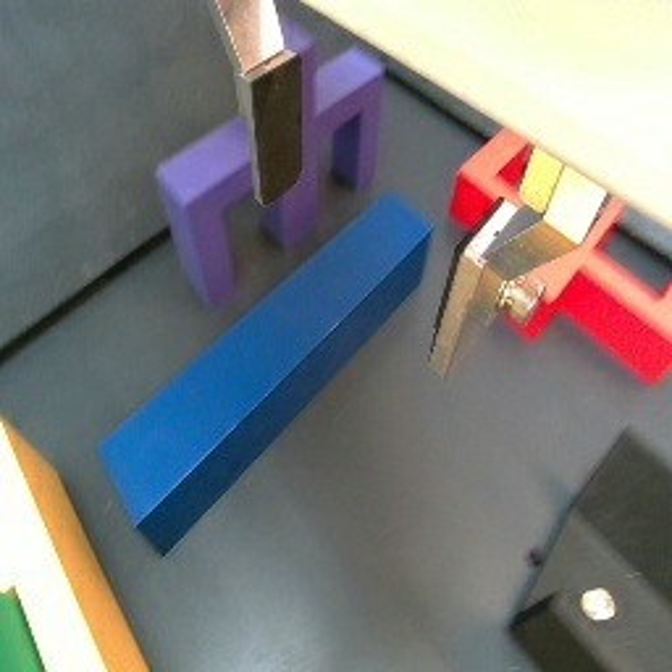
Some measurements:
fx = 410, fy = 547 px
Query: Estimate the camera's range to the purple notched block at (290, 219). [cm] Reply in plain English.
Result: That's 27.9cm.
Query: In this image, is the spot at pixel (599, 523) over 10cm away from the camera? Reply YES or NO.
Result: YES.
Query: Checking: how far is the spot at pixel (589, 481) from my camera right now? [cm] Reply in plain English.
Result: Roughly 19.9cm.
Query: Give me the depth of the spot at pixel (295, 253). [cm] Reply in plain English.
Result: Somewhere near 28.9cm.
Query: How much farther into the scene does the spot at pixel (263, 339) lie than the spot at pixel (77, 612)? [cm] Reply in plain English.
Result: by 7.2cm
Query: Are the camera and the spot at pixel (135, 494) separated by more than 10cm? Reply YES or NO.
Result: YES.
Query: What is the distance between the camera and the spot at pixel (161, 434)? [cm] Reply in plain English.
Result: About 18.6cm from the camera.
